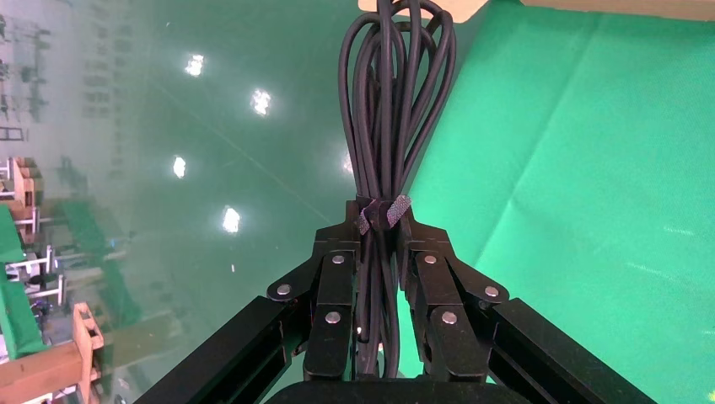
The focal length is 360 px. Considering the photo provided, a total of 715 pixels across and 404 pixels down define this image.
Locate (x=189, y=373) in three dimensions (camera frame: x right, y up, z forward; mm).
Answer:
(-35, -37, 78)

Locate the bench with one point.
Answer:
[590, 168]

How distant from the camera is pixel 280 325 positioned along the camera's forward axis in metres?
0.096

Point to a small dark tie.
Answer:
[384,211]

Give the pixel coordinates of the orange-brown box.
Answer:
(458,8)

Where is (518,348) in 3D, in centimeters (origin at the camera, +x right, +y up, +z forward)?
(4.2, -3.7, 9.3)

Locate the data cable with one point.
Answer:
[392, 118]

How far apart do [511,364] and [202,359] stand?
0.077 m

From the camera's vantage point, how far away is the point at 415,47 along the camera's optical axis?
142 mm

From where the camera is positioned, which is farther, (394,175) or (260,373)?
(394,175)

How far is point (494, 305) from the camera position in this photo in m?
0.099

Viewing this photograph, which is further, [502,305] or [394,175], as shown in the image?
[394,175]

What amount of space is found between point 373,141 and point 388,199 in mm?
26

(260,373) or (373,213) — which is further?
(373,213)

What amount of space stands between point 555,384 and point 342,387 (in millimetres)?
50

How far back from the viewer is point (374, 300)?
0.153 meters

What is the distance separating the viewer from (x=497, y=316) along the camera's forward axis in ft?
0.320

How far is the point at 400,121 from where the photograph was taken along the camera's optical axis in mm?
148

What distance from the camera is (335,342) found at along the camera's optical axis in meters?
0.084

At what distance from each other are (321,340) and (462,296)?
0.047 m

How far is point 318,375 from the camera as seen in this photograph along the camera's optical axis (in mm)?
78
